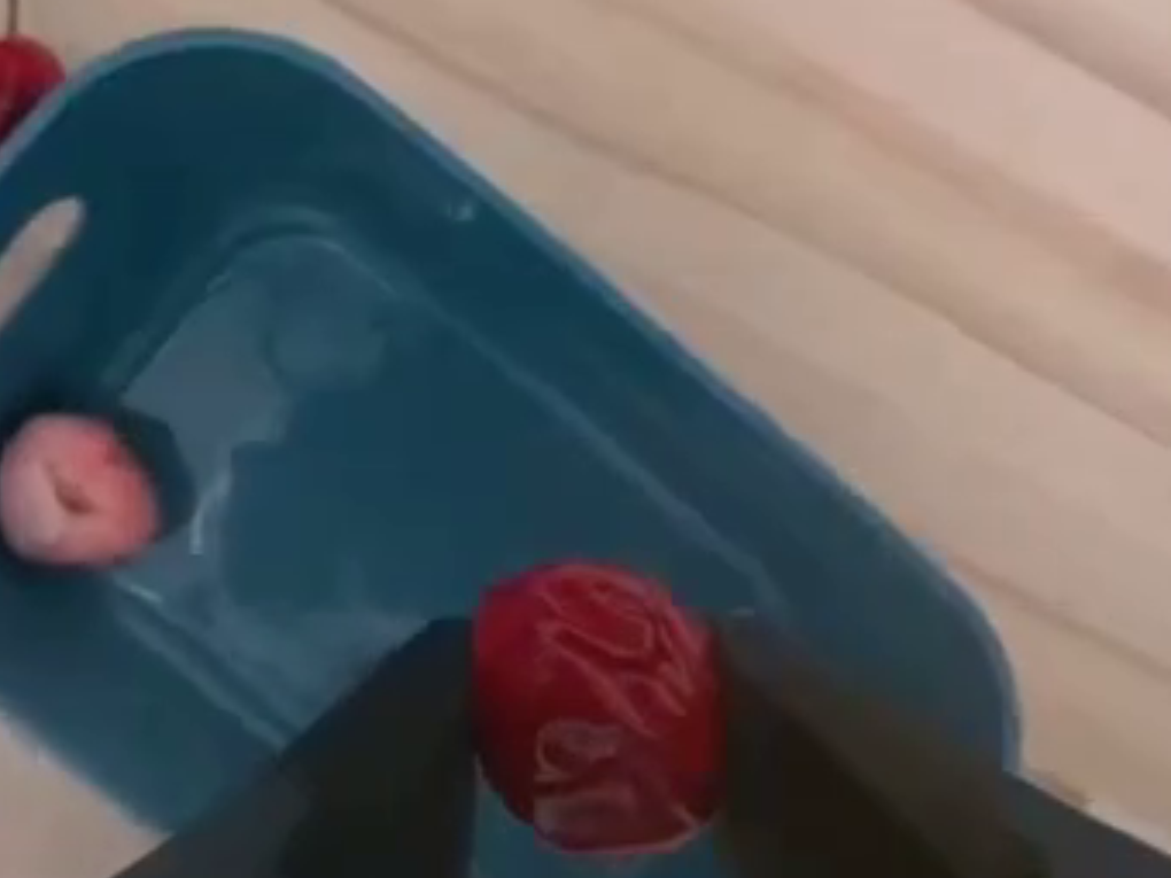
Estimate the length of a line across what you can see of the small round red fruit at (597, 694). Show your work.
Physical size ≈ 2.5 cm
Opposite edges: (586, 561), (611, 852)
Apparent size = √((611 - 586)² + (852 - 561)²) = 292 px
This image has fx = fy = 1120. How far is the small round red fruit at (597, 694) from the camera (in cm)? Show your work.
Depth = focal length · physical size / apparent size = 1120 · 2.5 / 292 = 9.6 cm
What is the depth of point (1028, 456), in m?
0.20
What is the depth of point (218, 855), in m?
0.06
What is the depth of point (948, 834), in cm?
6.4
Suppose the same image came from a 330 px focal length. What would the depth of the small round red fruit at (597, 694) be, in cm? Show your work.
Depth = focal length · physical size / apparent size = 330 · 2.5 / 292 = 2.8 cm
